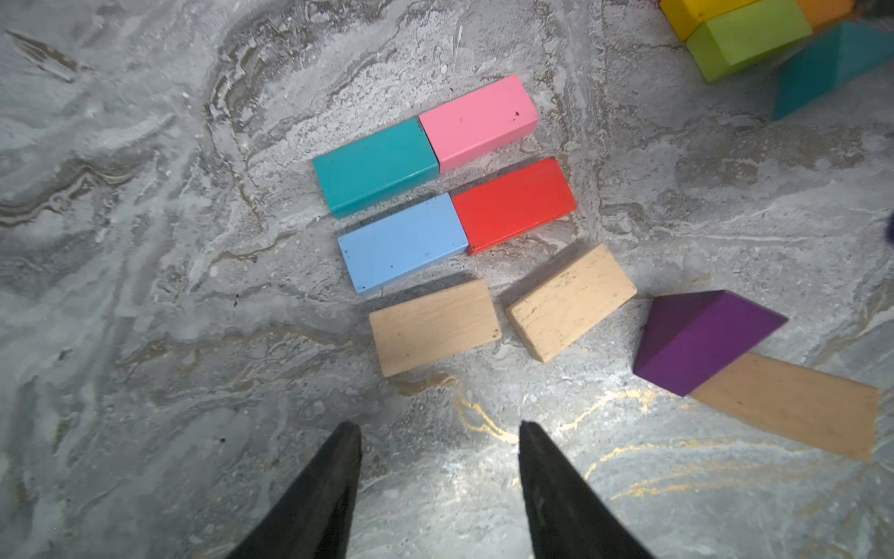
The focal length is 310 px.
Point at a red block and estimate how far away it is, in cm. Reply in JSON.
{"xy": [517, 202], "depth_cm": 16.0}
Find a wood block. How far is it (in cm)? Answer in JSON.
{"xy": [445, 323], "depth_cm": 15.0}
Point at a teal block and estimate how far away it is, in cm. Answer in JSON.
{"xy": [389, 161], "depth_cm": 16.1}
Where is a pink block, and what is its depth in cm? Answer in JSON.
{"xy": [473, 125], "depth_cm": 16.5}
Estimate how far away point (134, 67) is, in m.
0.181
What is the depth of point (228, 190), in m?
0.171
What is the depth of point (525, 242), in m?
0.172
